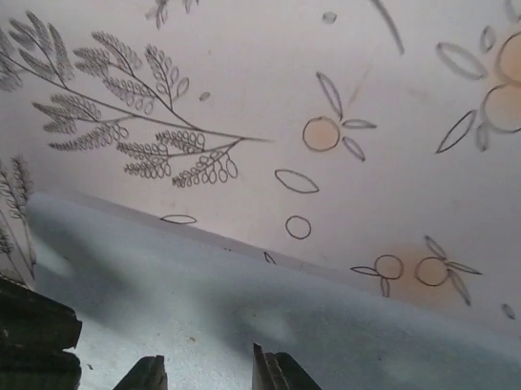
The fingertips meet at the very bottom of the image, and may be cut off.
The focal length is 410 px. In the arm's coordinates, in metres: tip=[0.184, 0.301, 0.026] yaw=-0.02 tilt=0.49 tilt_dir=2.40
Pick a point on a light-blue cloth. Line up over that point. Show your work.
Light-blue cloth: at (442, 386)
Spot straight below the gripper: (243, 348)
Gap right in the picture ≈ 0.048 m
Gap up in the picture ≈ -0.002 m
Picture right, in the arm's axes = (cos(yaw), sin(yaw)) = (cos(-0.02), sin(-0.02)) = (1.000, -0.020)
Picture up, in the arm's axes = (-sin(yaw), cos(yaw)) = (0.020, 1.000)
Move = gap right × picture right + gap up × picture up = 0.048 × (1.000, -0.020) + (-0.002) × (0.020, 1.000) = (0.048, -0.003) m
Target = tip + move = (0.184, 0.301) + (0.048, -0.003) = (0.232, 0.298) m
Length of the move = √(0.048² + (-0.003)²) = 0.048 m
Already lined up (within 0.02 m)? 0.048 ≥ 0.02, so no
